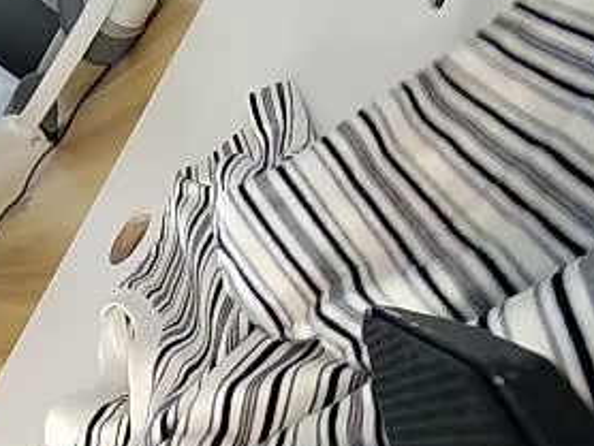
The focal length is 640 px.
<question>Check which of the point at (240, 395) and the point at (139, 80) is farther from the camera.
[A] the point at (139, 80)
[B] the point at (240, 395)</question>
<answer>[A] the point at (139, 80)</answer>
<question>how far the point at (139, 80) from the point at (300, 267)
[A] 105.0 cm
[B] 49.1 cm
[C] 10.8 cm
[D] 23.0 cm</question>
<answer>[B] 49.1 cm</answer>
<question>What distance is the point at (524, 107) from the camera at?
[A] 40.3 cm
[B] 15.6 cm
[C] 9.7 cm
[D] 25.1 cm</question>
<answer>[D] 25.1 cm</answer>
